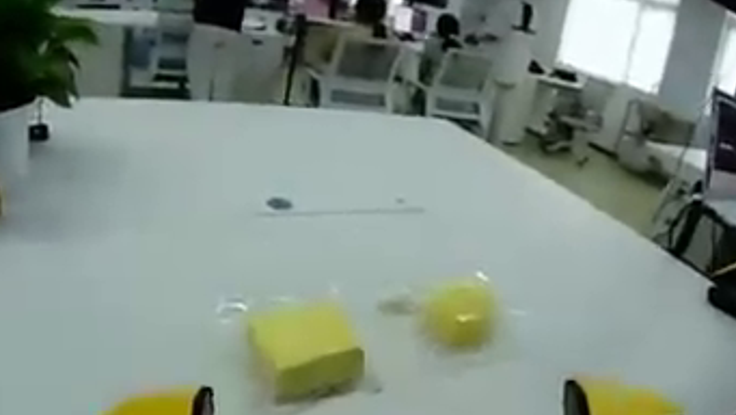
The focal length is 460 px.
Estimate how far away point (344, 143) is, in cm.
101.6
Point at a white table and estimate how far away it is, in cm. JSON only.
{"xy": [16, 308], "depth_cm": 32.8}
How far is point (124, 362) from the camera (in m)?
0.329
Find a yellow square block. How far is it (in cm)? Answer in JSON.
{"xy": [305, 349], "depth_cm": 35.8}
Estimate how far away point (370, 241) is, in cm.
63.5
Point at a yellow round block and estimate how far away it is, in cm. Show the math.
Pixel: (458, 312)
Edges: (454, 282), (463, 349)
Size in the image = sqrt((463 - 454)**2 + (349 - 282)**2) = 68 px
Real size ~ 7.4 cm
Distance from the camera = focal length * real size / size in the image = 460 * 7.4 / 68 = 50.1 cm
